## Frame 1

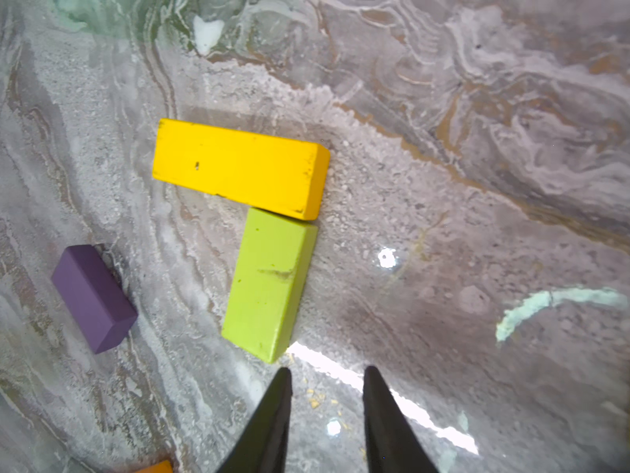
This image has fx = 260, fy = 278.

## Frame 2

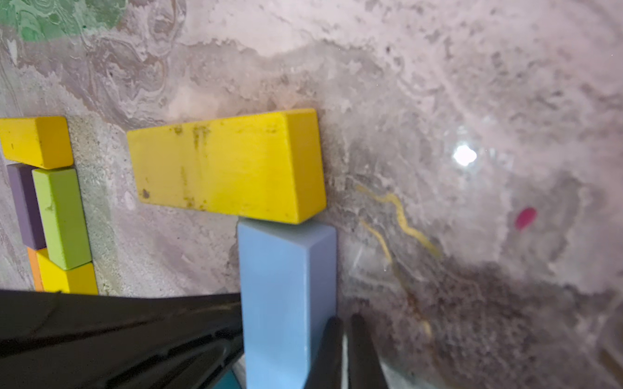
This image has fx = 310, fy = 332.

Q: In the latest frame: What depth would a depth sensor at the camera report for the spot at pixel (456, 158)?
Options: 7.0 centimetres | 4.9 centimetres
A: 7.0 centimetres
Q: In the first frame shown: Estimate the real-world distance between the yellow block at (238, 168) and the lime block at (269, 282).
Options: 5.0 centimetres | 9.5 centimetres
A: 5.0 centimetres
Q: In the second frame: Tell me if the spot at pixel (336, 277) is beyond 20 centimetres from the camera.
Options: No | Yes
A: No
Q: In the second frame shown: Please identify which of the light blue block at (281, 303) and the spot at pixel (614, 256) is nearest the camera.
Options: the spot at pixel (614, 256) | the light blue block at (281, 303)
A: the spot at pixel (614, 256)
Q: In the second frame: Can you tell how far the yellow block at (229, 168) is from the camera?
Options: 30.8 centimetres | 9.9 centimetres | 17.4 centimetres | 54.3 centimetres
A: 9.9 centimetres
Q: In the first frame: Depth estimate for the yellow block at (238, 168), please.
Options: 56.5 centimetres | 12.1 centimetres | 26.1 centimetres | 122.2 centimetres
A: 12.1 centimetres
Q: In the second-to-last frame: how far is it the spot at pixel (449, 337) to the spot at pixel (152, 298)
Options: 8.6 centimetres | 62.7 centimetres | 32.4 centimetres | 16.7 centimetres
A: 16.7 centimetres
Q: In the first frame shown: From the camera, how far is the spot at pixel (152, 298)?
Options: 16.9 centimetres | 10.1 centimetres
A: 16.9 centimetres
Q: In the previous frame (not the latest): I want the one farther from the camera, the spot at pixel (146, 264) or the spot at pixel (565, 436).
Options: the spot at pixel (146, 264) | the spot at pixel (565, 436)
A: the spot at pixel (146, 264)
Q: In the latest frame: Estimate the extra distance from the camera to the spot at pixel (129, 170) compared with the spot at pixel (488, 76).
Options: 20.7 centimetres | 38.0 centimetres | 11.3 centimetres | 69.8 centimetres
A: 11.3 centimetres
